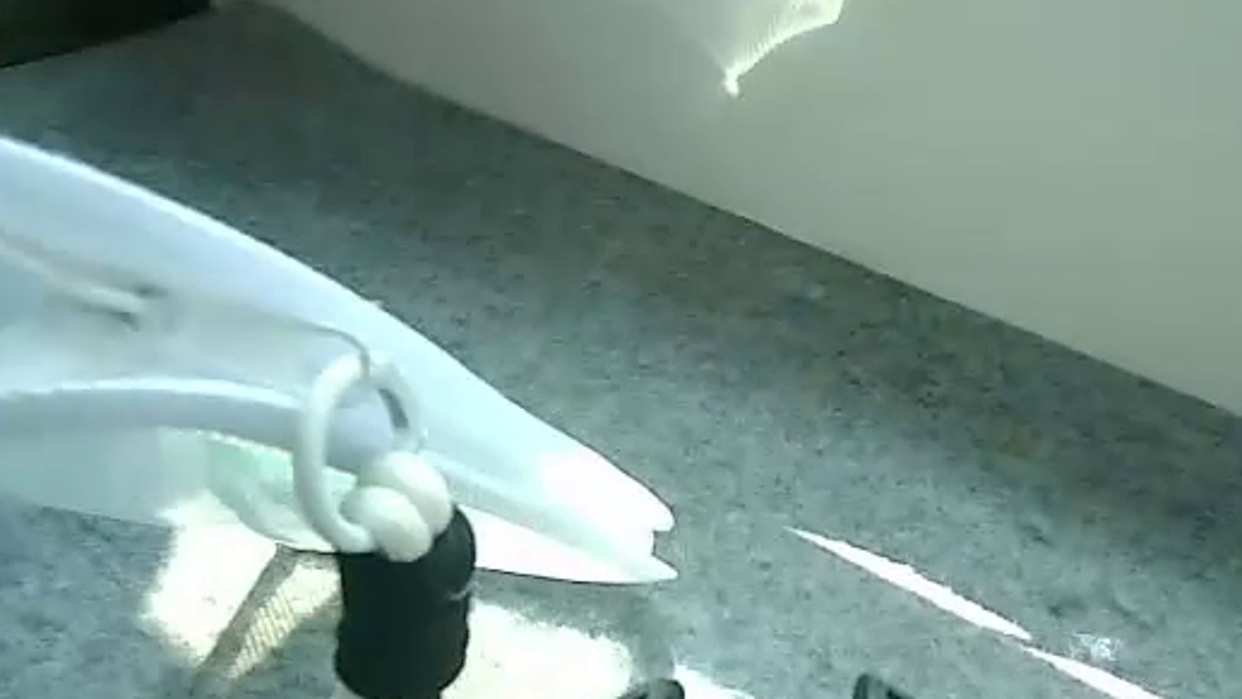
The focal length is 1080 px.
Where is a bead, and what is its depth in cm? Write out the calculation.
Pixel: (402, 606)
Opposite edges: (343, 606), (470, 609)
Size in the image = √((470 − 343)² + (609 − 606)²) = 127 px
True size ≈ 1.5 cm
Distance = focal length × true size / size in the image = 1080 × 1.5 / 127 = 12.8 cm
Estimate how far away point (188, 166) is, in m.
0.50
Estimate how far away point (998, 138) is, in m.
0.42
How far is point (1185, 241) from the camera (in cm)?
39.8
